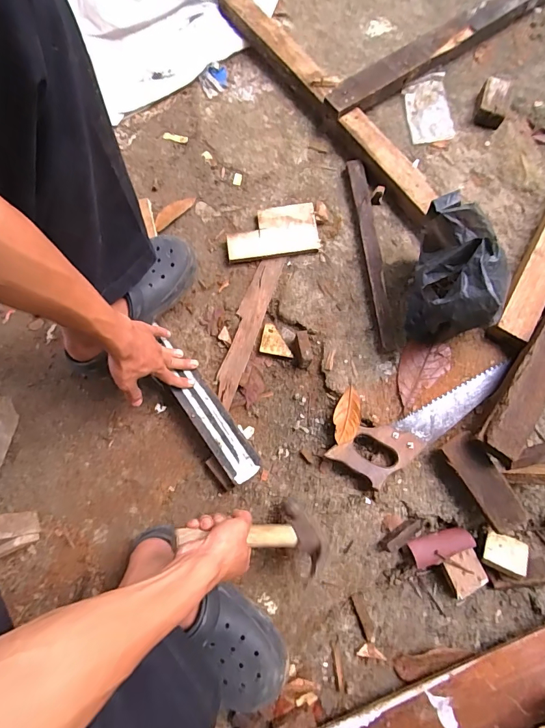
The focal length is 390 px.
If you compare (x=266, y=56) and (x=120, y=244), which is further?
(x=266, y=56)

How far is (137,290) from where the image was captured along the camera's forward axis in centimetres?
59.5

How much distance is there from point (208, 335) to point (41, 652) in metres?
0.525

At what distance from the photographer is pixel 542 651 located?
0.540 meters

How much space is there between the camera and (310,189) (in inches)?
31.27

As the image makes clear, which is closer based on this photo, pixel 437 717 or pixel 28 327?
pixel 437 717

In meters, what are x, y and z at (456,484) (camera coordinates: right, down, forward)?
(0.296, 0.193, 0.634)

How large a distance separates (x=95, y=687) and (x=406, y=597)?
1.598 feet

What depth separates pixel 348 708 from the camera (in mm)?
554

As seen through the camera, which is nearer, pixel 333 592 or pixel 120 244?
pixel 120 244

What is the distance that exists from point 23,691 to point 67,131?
421mm

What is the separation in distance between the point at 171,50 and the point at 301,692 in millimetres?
1240

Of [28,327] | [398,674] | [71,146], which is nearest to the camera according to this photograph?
[71,146]

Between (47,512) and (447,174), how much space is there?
974 mm

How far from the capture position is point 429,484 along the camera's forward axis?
637 mm

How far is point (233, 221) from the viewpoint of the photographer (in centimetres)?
77.4

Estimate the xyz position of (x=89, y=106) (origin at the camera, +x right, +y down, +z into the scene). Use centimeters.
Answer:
(-17.3, -24.4, 35.6)

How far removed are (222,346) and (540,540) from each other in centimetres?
61.7

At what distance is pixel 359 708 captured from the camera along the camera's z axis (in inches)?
21.57

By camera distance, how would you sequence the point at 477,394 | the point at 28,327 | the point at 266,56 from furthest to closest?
the point at 266,56
the point at 28,327
the point at 477,394

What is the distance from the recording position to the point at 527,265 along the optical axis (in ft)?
2.273

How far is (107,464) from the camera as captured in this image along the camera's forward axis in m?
0.653

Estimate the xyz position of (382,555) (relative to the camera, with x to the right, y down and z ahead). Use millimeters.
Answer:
(168, 294, 608)
